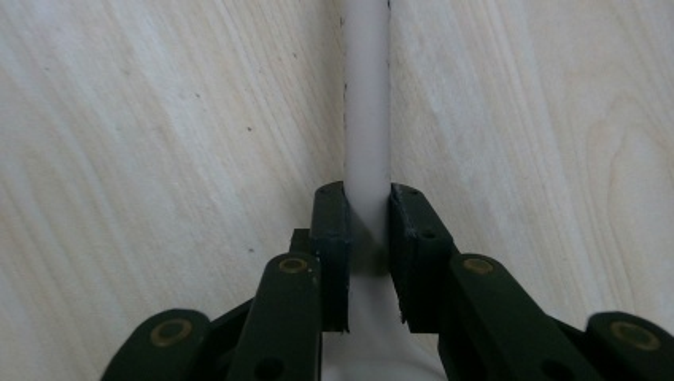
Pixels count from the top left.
> If I'm looking through this camera, how far away is the rod at 367,96?
A. 14 centimetres
B. 9 centimetres
B
> Tell me the distance from the camera to point 546,145.
A. 12 centimetres
B. 46 centimetres
C. 24 centimetres
D. 90 centimetres
A
> How far does point 161,245 lie from the point of view of this shot?
A. 21 centimetres
B. 11 centimetres
B
> Give me the range from the camera to point 455,240.
A. 23 centimetres
B. 12 centimetres
B
> What's the depth of point 134,323 in this frame?
A. 11 centimetres
B. 38 centimetres
C. 70 centimetres
D. 21 centimetres
A
> depth from camera for point 344,259
A. 3 centimetres
B. 7 centimetres
C. 5 centimetres
B
> The rod at 367,96 is how far from point 134,323?
A. 10 centimetres
B. 21 centimetres
C. 43 centimetres
A
> From where this photo was taken, how far away is point 43,27?
A. 22 centimetres
B. 10 centimetres
B
